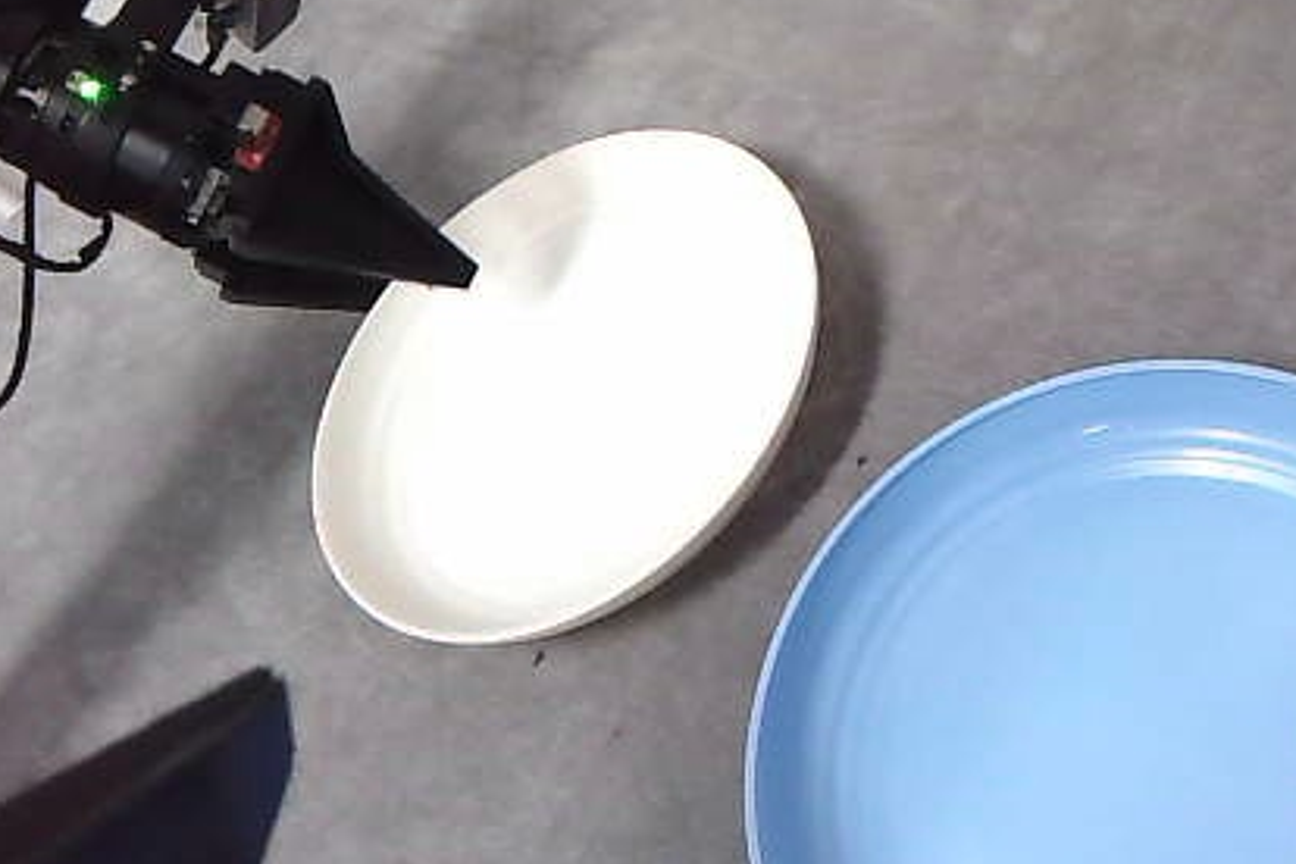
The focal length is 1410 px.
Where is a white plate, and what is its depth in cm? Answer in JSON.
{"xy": [543, 436], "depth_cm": 49.1}
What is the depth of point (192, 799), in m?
0.105
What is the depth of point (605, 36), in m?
0.609
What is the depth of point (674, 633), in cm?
43.1
